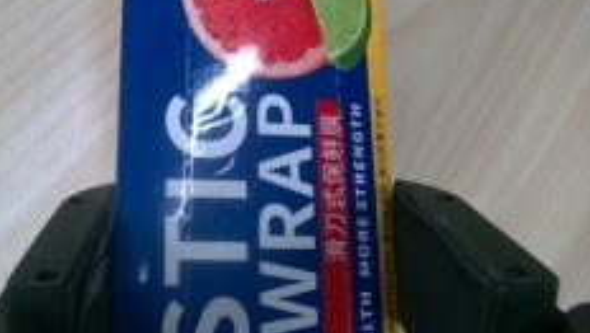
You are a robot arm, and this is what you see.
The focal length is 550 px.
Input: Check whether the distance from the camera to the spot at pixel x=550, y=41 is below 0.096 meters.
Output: No.
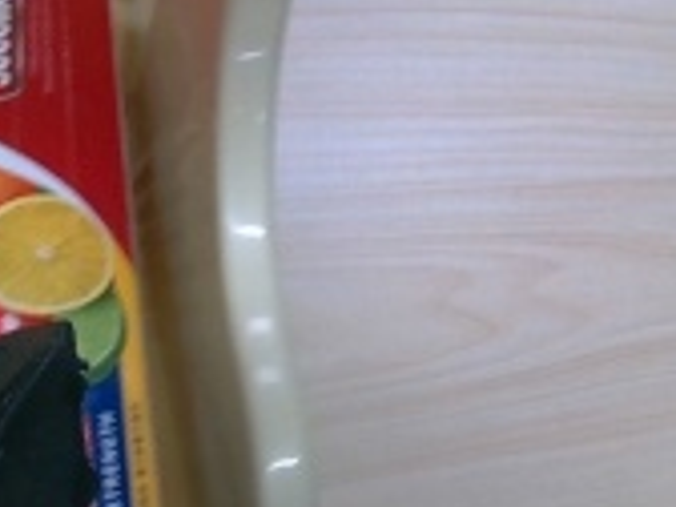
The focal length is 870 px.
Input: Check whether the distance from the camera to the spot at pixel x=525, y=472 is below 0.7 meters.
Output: Yes.
